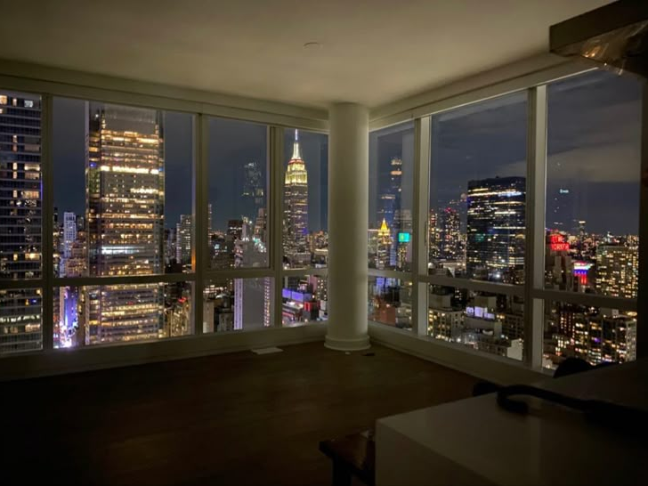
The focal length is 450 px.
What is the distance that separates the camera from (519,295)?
413 cm

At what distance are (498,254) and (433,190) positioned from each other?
3.62 ft

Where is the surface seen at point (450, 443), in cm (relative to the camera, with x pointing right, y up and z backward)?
(23, -36, -82)

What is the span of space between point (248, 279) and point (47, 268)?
2.11 metres

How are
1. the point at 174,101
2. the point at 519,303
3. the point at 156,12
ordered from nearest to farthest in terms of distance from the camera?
the point at 156,12 → the point at 519,303 → the point at 174,101

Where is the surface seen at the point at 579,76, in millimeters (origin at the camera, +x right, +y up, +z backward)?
(2084, 1352, -3682)

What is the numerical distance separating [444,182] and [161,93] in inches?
125

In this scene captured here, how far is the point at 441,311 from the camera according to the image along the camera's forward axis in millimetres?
5024

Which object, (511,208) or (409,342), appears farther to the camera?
(409,342)

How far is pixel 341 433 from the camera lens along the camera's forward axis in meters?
3.10

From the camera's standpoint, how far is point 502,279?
4.32 metres

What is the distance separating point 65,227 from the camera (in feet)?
15.0

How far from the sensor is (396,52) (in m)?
3.78

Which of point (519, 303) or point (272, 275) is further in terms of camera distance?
point (272, 275)

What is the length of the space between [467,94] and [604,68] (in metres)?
3.17

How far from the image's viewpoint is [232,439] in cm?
300

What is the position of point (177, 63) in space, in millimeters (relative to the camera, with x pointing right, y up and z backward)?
(-1333, 1632, -4113)

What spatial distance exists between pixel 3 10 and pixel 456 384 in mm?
4572

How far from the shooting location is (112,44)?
368 cm

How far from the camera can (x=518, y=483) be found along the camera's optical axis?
689mm

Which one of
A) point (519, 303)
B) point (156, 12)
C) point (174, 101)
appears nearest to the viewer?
point (156, 12)

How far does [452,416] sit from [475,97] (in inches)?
161

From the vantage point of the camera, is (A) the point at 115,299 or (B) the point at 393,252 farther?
(B) the point at 393,252
